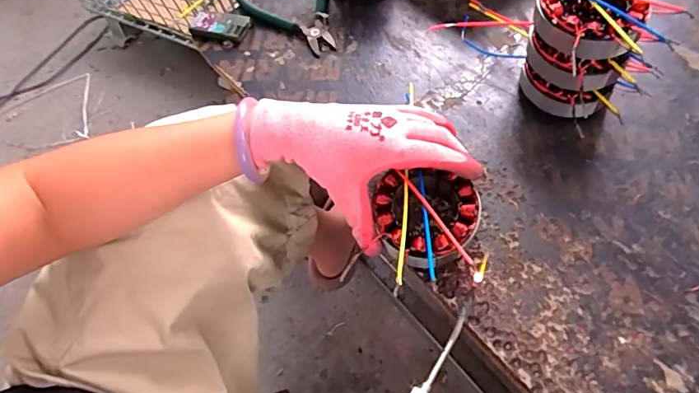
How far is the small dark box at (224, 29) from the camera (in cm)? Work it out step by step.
Edge pixels: (190, 21), (248, 30)
Actual span ≈ 6.9 cm
Span in pixels = √((248 − 190)² + (30 − 21)²) = 59 px
Focal length ≈ 460 px
Distance = focal length × actual span / span in pixels = 460 × 6.9 / 59 = 53.8 cm
